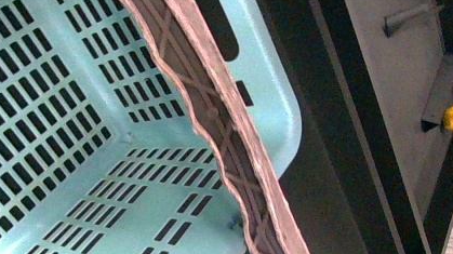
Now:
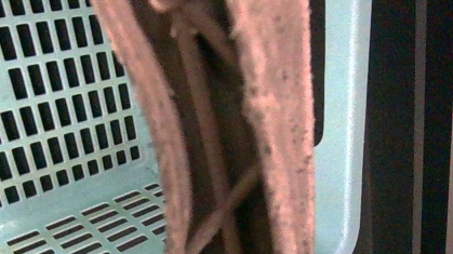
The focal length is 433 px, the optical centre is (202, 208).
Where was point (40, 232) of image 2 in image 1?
[64, 221]
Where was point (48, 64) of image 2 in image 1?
[15, 83]
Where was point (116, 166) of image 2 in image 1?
[96, 149]
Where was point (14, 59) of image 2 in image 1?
out of view
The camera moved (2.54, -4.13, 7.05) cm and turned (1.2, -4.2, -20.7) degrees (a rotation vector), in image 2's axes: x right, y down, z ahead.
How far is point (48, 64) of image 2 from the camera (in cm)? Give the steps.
Same point in image 1: (15, 83)
Lens distortion: small
With the camera's turn undone = (15, 83) rotated by (-1.2, 4.2, 20.7) degrees = (104, 45)
Shift in x = 104 - 48 = 56 px
Pixels from centre = 104 - 202 = -98 px
Depth = (focal length * move right - pixels from centre * move ahead) / shift = (433 * 2.54 - (-98) * 7.05) / 56 = (1099.82 - (-690.9)) / 56 = 1790.72 / 56 = 32.0 cm
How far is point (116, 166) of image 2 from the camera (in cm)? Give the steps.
Same point in image 1: (96, 149)
Lens distortion: small
With the camera's turn undone = (96, 149) rotated by (-1.2, 4.2, 20.7) degrees = (154, 131)
Shift in x = 154 - 116 = 38 px
Pixels from centre = 154 - 202 = -48 px
Depth = (focal length * move right - pixels from centre * move ahead) / shift = (433 * 2.54 - (-48) * 7.05) / 38 = (1099.82 - (-338.4)) / 38 = 1438.22 / 38 = 37.8 cm
